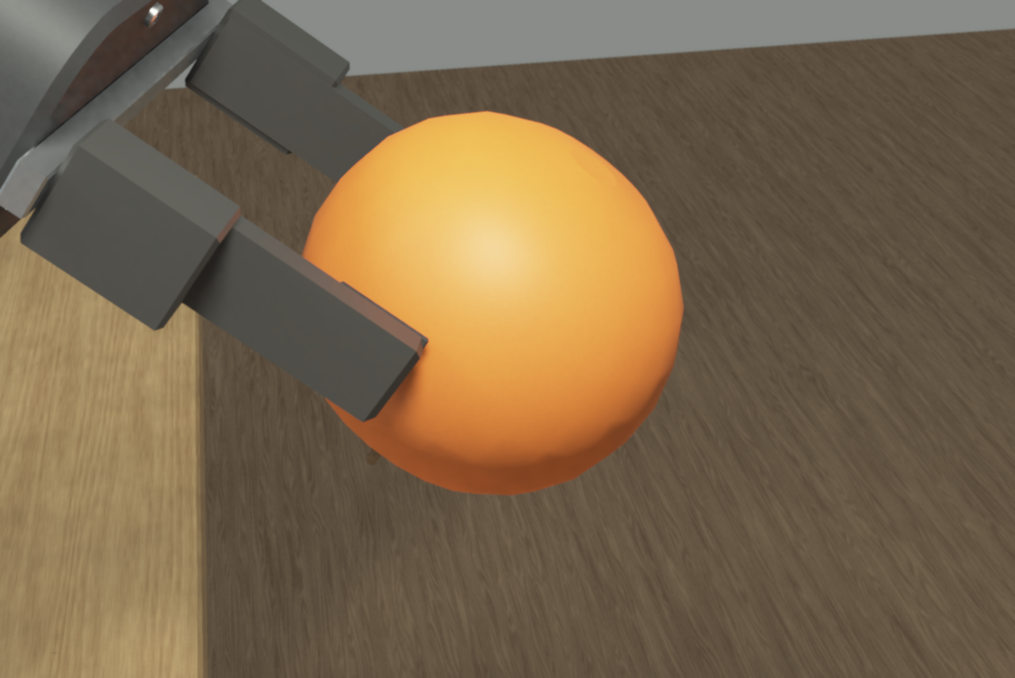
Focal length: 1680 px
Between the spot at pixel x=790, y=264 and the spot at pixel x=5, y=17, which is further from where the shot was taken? the spot at pixel x=790, y=264
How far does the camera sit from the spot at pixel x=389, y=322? 12.3 inches
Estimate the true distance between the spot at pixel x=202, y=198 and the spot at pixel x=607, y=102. 156.4 inches
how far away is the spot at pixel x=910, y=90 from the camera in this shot 167.8 inches
